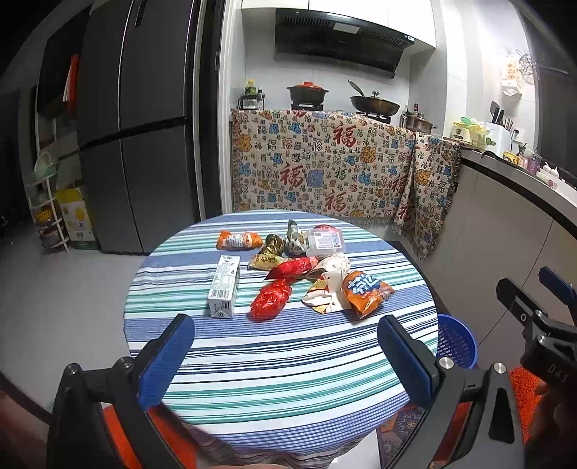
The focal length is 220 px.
<question>Give the pixel coordinates of a long red wrapper. It may not be in the frame, in which case answer "NOT_FOUND".</question>
<answer>(293, 267)</answer>
<question>Say how far the crumpled red wrapper at (271, 299) is from the spot at (225, 115). Reply in plain English. It may not be in the frame, in which case answer "NOT_FOUND".</question>
<answer>My estimate is 89.3 cm.</answer>
<question>What's the depth to the round striped table at (289, 364)? Reply in plain English. It may not be in the frame, in which case answer "NOT_FOUND".</question>
<answer>Roughly 28.2 cm.</answer>
<question>What's the length of the vector from the patterned cloth at (332, 169) to the spot at (174, 414)? Reply in plain English. It may not be in the frame, in which case answer "NOT_FOUND".</question>
<answer>~112.6 cm</answer>
